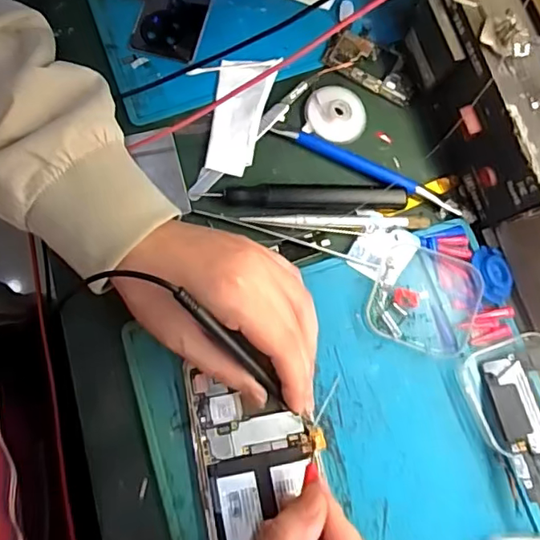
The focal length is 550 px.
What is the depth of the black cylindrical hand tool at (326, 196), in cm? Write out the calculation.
Edges: (223, 196), (408, 197)
True size across the line of sight: about 12.9 cm
Size in pixels = sqrt((408 - 223)^2 + (197 - 196)^2) = 185 px
Depth = focal length * true size / size in pixels = 550 * 12.9 / 185 = 38.4 cm
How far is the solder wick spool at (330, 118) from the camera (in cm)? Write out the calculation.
Edges: (303, 114), (366, 114)
True size across the line of sight: about 4.6 cm
Size in pixels = 366 - 303 = 63 px
Depth = focal length * true size / size in pixels = 550 * 4.6 / 63 = 40.2 cm
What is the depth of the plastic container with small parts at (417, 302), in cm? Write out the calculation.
Edges: (373, 284), (472, 319)
True size across the line of sight: about 6.8 cm
Size in pixels = sqrt((472 - 373)^2 + (319 - 284)^2) = 105 px
Depth = focal length * true size / size in pixels = 550 * 6.8 / 105 = 35.6 cm
